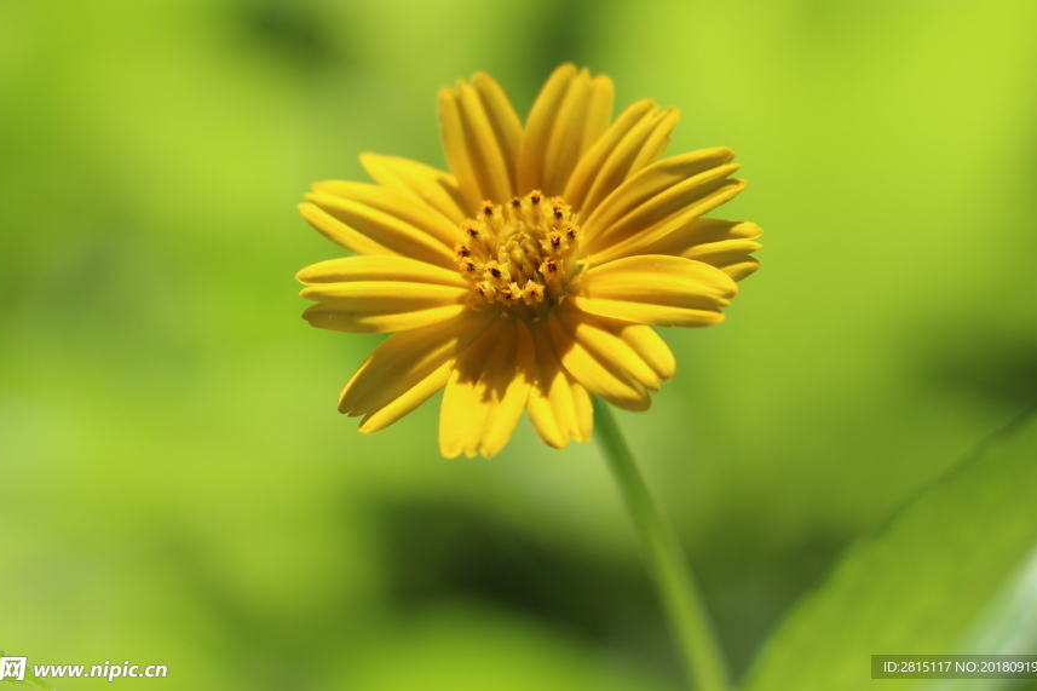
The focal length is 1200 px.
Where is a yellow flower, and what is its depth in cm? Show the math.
Pixel: (528, 263)
Edge pixels: (316, 326), (743, 184)
Apparent span = √((743 − 316)² + (326 − 184)²) = 450 px
Real span ≈ 2.4 cm
Distance = focal length × real span ÷ apparent span = 1200 × 2.4 ÷ 450 = 6.4 cm
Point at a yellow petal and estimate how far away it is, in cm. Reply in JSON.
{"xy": [380, 271], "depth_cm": 6.2}
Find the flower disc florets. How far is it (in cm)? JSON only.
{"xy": [520, 254], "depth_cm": 6.6}
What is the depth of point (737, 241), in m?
0.059
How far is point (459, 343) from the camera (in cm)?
6.3
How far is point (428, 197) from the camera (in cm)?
6.7
